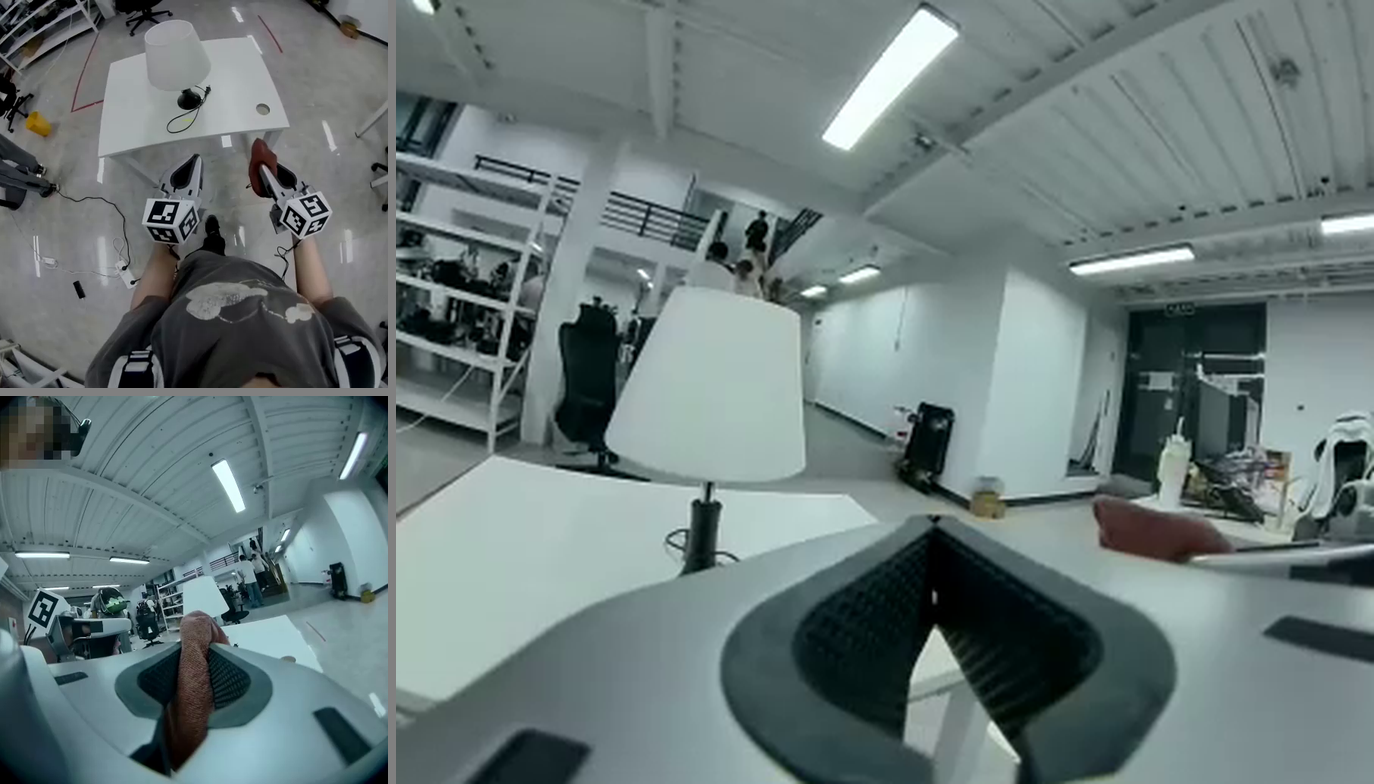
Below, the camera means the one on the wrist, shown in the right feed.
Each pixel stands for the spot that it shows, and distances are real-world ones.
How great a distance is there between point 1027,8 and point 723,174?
284.4 centimetres

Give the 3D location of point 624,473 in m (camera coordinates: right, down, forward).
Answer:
(-1.772, 0.589, 2.357)

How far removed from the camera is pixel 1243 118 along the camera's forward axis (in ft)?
4.158

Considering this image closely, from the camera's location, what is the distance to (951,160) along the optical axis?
7.907 ft

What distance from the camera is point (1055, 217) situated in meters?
3.131

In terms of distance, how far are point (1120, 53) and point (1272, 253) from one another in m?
2.838

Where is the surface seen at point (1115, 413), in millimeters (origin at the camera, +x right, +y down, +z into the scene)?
(2988, 349, 4405)

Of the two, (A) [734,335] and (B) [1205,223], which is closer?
(A) [734,335]

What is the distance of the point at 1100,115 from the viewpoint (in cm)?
173.1

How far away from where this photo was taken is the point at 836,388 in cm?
626.5

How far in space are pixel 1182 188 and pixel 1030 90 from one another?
5.190 feet

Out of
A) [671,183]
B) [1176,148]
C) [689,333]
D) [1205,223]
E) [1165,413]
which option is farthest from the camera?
[671,183]

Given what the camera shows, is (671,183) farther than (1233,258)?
Yes

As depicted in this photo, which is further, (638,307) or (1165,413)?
(638,307)

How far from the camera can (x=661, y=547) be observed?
22.53 inches

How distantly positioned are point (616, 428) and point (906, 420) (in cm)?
397.1

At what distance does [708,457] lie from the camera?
1.118 ft

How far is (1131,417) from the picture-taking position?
4239mm

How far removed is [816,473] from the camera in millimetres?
3831

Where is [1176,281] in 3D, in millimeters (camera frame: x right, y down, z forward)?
(3282, -1181, 3401)

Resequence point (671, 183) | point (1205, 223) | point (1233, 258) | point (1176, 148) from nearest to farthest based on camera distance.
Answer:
point (1176, 148)
point (1205, 223)
point (1233, 258)
point (671, 183)

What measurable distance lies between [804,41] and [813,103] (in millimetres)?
591

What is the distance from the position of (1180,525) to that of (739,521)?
2.491 feet
